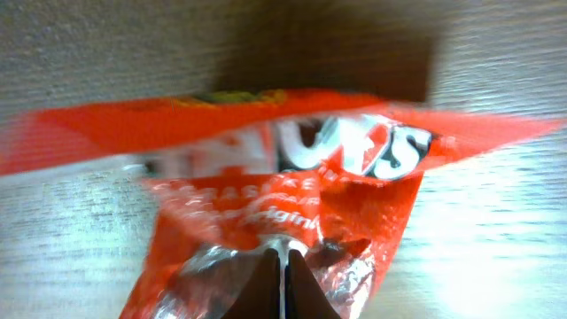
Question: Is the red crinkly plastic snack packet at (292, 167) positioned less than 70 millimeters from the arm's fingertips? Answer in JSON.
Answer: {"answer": true}

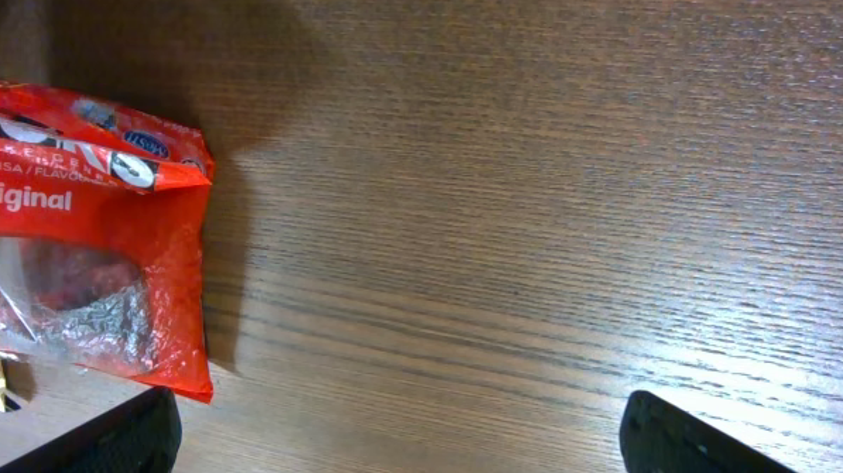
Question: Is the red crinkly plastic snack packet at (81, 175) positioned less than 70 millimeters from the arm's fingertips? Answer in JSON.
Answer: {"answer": false}

